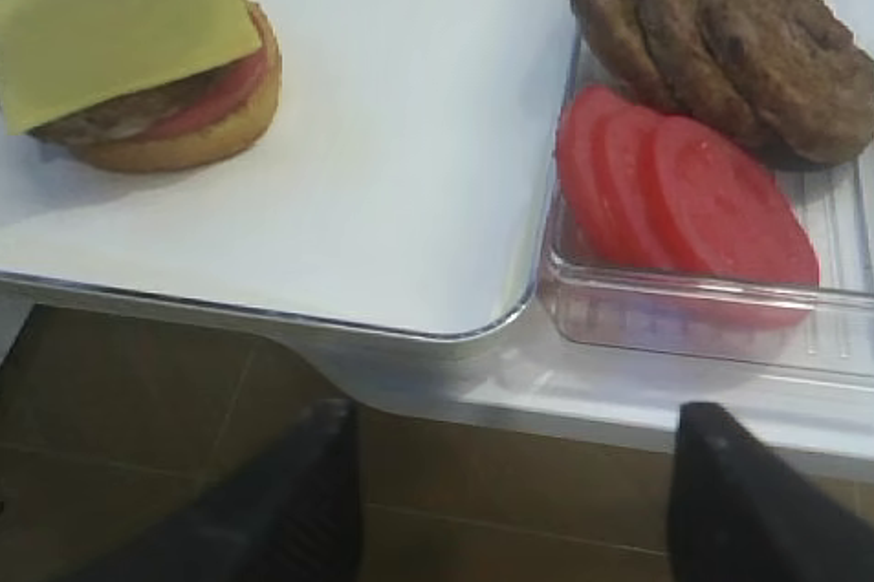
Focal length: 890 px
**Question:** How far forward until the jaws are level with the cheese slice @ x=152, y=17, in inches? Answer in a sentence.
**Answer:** The approach-axis offset between the TCP and the cheese slice @ x=152, y=17 is 9.4 in.

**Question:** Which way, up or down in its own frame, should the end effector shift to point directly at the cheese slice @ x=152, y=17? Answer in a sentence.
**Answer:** In the gripper's frame, pointing straight at the cheese slice @ x=152, y=17 requires the gripper to move up.

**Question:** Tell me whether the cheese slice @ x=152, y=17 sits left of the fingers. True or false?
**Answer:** true

